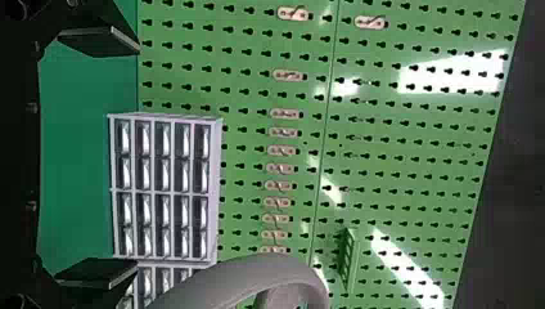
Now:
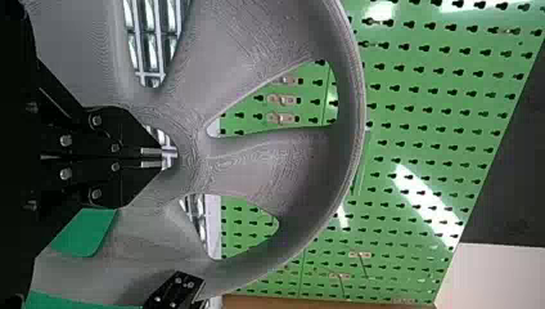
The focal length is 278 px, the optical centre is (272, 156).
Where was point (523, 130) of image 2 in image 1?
[490, 205]
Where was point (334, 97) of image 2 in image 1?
[326, 182]
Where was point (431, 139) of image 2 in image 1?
[414, 218]
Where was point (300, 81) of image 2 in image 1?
[295, 172]
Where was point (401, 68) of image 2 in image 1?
[384, 157]
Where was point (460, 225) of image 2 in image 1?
[450, 299]
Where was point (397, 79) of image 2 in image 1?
[381, 168]
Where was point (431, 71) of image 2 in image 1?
[409, 161]
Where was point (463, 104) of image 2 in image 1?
[438, 188]
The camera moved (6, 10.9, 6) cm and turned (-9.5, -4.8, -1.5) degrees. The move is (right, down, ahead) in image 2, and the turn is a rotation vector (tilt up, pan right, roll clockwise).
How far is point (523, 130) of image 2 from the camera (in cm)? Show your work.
Match in image 1: (490, 205)
Lens distortion: small
Without the rotation = (490, 205) rotated by (9.5, 4.8, 1.5) degrees = (525, 167)
Parallax in y = 167 - 130 = 37 px
Pixels from centre = 167 - 156 = 11 px
Depth = (focal length · move down - pixels from centre · move ahead) / parallax = (278 · 10.9 - 11 · 6) / 37 = (3030.2 - 66) / 37 = 2964.2 / 37 = 80.1 cm
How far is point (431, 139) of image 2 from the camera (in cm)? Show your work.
Match in image 1: (414, 218)
Lens distortion: small
Without the rotation = (414, 218) rotated by (9.5, 4.8, 1.5) degrees = (440, 177)
Parallax in y = 177 - 139 = 38 px
Pixels from centre = 177 - 156 = 21 px
Depth = (focal length · move down - pixels from centre · move ahead) / parallax = (278 · 10.9 - 21 · 6) / 38 = (3030.2 - 126) / 38 = 2904.2 / 38 = 76.4 cm
